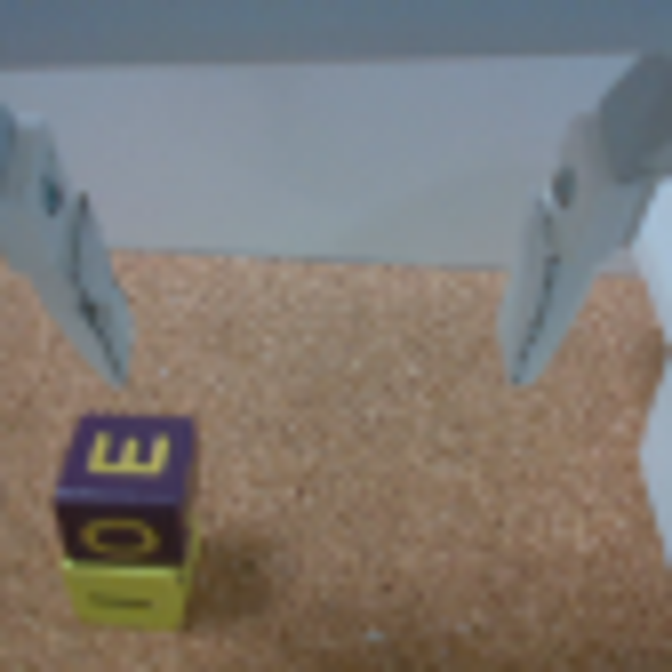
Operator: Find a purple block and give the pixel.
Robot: column 132, row 476
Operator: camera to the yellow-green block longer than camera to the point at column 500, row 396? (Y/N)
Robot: N.
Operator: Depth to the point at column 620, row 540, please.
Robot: Approx. 31.3 cm.
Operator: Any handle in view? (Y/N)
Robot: N.
